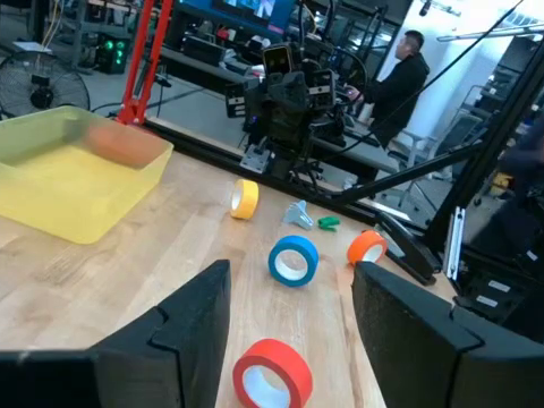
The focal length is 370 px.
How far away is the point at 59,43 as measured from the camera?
4019 mm

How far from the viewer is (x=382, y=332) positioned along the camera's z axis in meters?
0.086

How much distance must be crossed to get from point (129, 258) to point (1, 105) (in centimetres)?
258.7

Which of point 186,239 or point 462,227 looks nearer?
point 186,239

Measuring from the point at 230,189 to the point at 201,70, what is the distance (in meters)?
0.536

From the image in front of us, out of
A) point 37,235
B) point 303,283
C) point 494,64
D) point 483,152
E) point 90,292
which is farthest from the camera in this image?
point 494,64

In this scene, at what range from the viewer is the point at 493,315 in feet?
2.719

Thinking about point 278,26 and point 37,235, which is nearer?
point 37,235

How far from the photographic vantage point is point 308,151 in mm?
779

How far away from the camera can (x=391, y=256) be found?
673 millimetres

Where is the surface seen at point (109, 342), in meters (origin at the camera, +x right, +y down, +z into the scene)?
(-0.028, 0.023, 0.060)

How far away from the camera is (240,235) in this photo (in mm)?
551

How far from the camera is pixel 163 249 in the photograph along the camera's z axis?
448 mm

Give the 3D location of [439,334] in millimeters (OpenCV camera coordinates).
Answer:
(29, 23, 64)

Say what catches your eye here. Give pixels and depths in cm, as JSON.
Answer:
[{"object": "red tape", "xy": [271, 372], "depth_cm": 30.6}]

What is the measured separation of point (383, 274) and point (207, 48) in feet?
3.649

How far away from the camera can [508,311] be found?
82.1 cm

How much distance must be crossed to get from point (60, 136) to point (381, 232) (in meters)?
0.622
